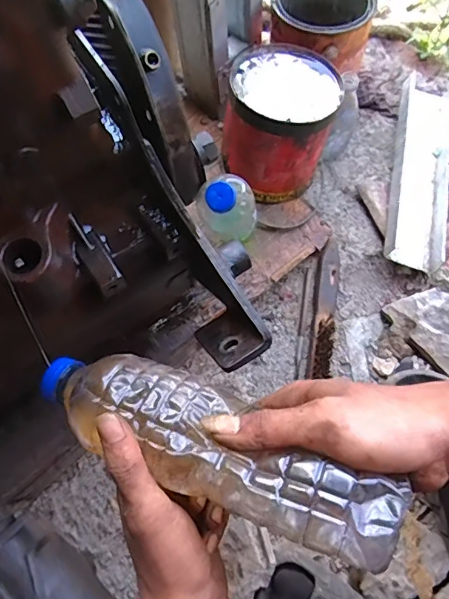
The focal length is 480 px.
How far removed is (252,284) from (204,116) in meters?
0.297

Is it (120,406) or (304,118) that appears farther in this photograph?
(304,118)

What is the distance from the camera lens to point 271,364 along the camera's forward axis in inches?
26.55

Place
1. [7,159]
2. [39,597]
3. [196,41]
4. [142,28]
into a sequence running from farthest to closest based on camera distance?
1. [196,41]
2. [39,597]
3. [142,28]
4. [7,159]

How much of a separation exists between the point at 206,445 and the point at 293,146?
1.492 ft

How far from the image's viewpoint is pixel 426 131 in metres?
0.791

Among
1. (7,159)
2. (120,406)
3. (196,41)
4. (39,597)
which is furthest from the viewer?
(196,41)

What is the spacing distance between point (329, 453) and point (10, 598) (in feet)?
1.310

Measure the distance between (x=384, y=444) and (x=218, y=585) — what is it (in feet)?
0.439

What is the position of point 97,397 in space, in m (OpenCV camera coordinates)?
(-0.074, 0.057, 0.279)

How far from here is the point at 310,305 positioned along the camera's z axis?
0.688m

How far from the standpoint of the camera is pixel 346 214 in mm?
737

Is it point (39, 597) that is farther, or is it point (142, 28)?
point (39, 597)

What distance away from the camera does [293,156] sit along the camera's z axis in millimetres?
624

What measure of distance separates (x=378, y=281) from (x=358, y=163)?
0.199 meters

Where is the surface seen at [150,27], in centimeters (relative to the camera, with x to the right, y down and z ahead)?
(-6.4, -23.8, 41.7)

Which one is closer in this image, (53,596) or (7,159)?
(7,159)

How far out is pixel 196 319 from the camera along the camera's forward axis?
643 millimetres

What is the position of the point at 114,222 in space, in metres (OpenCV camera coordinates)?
(-0.101, -0.071, 0.439)

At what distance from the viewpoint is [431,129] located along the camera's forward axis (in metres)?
0.788

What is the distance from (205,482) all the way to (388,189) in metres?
0.596

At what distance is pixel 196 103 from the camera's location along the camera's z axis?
2.583 feet

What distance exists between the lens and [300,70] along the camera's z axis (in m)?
0.637
